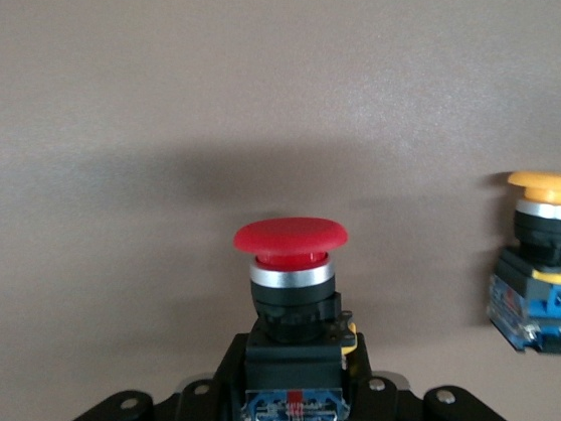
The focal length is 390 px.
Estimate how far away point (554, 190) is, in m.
0.160
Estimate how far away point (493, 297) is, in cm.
19.1
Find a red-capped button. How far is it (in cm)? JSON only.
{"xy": [289, 243], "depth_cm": 12.8}
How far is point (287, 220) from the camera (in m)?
0.147
